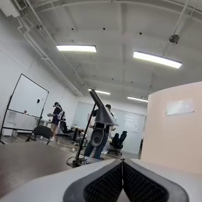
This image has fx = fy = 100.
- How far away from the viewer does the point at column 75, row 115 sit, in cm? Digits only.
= 628.5
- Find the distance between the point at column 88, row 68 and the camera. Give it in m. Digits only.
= 5.194
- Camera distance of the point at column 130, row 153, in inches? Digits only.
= 196.2
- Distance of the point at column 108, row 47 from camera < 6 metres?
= yes
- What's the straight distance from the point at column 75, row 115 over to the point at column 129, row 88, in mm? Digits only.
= 3575
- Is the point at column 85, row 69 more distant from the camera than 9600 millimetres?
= no
